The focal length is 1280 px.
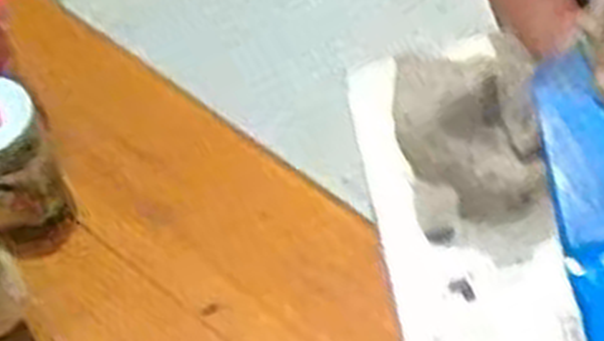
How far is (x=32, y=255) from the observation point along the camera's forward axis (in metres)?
0.92

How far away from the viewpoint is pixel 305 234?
92.4 centimetres

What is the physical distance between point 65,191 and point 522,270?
58.5cm

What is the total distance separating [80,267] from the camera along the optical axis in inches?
35.85

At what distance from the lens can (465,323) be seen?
0.39 meters

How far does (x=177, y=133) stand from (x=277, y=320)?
171 mm

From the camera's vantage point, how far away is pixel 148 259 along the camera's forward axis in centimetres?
91.4

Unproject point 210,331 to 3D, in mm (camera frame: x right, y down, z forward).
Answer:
(-63, 111, 875)

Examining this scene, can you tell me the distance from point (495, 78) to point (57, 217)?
0.61 metres

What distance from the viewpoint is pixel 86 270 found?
0.91 m

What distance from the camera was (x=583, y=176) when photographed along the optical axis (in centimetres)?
35.6

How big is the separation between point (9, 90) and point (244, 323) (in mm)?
225

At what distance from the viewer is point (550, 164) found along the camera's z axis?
1.174 ft

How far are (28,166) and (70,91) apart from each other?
0.257 feet

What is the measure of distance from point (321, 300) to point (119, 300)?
142 mm

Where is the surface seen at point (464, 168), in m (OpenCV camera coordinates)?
(0.046, -0.001, 0.367)

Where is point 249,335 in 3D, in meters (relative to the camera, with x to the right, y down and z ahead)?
(-0.036, 0.113, 0.874)

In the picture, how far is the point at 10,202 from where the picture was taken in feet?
2.95
